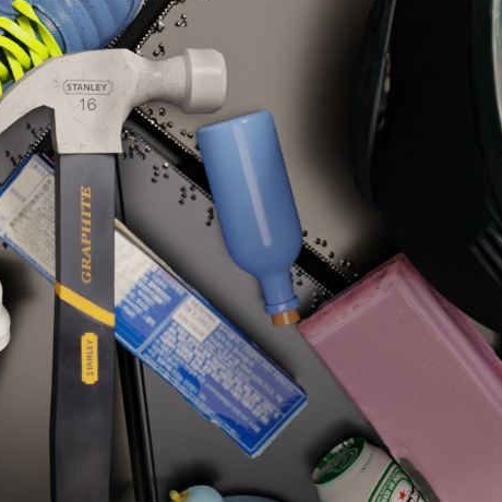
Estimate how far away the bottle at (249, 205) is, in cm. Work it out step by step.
Edges: (233, 118), (287, 324)
Real span: about 13.2 cm
Apparent span = sqrt((287 - 233)^2 + (324 - 118)^2) = 213 px
Focal length: about 1000 px
Distance = focal length * real span / apparent span = 1000 * 13.2 / 213 = 62.0 cm
